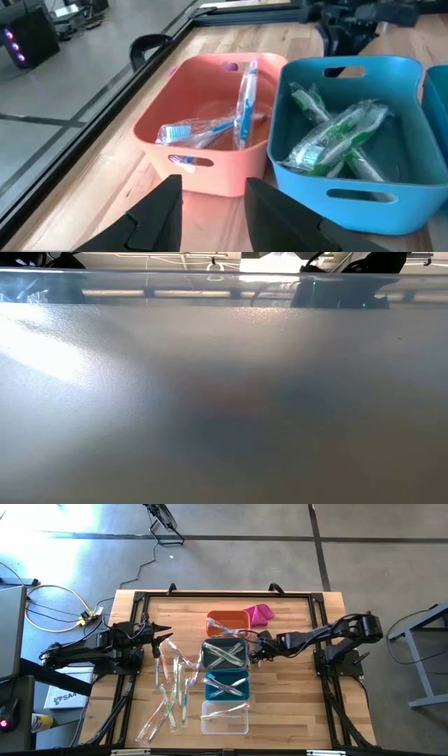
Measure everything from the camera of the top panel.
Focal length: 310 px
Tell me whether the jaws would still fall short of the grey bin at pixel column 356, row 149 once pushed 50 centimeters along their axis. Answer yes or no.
no
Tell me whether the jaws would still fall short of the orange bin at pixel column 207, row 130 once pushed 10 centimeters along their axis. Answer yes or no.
yes
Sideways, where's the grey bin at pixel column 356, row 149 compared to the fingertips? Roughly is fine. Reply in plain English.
Laterally, the grey bin at pixel column 356, row 149 lies away from the gripper tips by 0.17 meters to the right.
